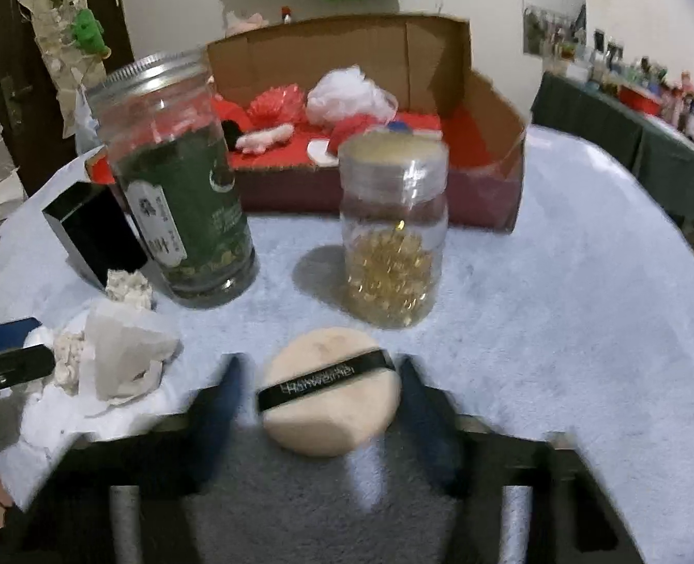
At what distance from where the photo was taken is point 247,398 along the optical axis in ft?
0.402

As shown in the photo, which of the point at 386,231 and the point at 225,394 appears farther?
the point at 386,231

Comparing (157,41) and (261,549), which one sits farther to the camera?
(157,41)

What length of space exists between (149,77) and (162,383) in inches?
5.21

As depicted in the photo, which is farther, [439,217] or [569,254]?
[569,254]

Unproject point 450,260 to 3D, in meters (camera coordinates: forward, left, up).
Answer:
(0.174, -0.058, 0.012)

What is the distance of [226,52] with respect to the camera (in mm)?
344

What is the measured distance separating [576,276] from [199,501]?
223 mm

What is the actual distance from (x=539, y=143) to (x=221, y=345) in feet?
1.297

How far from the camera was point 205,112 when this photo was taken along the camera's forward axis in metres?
0.112

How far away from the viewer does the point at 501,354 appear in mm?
129

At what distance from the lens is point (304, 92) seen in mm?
379

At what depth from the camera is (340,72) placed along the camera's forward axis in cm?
29.9

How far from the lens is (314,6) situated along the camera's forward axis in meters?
0.871

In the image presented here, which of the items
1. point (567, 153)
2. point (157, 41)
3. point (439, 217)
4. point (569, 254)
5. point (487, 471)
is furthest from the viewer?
point (157, 41)

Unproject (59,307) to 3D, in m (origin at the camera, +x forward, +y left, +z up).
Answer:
(0.164, 0.211, -0.020)

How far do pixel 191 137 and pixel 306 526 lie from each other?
15.3 centimetres

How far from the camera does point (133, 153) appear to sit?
0.099 metres

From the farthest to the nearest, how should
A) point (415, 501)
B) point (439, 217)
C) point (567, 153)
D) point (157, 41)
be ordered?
point (157, 41), point (567, 153), point (439, 217), point (415, 501)

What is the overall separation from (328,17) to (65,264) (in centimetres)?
40.2

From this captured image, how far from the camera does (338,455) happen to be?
10.2 cm

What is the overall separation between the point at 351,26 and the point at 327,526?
454mm

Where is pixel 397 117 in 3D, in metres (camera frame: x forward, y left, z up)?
(0.363, -0.067, 0.206)
